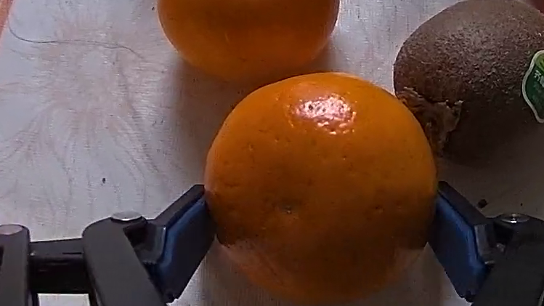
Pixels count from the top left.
- the big orange at column 322, row 173 - width: 5.4 cm
- farther from lens, the big orange at column 322, row 173 or the kiwi at column 483, row 71: the kiwi
- the big orange at column 322, row 173 distance from the kiwi at column 483, row 71: 5.7 cm
